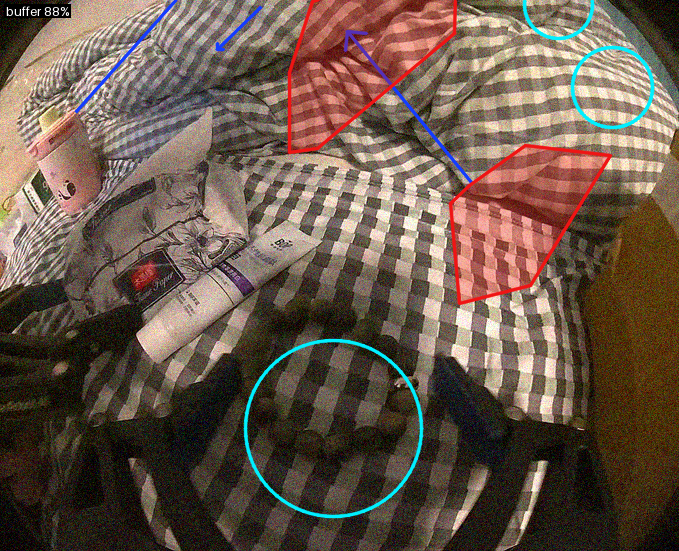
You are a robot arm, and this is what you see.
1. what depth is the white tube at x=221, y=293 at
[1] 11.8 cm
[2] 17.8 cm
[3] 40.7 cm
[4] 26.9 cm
1
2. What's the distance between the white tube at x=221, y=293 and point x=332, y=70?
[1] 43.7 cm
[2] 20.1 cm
2
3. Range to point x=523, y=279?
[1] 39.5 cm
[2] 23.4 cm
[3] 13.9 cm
3
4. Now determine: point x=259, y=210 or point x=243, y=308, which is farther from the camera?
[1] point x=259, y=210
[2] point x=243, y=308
1
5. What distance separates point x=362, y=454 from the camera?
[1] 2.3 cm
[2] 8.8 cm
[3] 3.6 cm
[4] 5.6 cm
2
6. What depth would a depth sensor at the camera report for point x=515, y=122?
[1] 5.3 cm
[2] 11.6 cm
2
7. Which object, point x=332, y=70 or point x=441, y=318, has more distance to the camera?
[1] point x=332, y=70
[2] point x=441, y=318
1
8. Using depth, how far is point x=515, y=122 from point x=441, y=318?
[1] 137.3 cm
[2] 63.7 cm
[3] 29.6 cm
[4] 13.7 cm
4
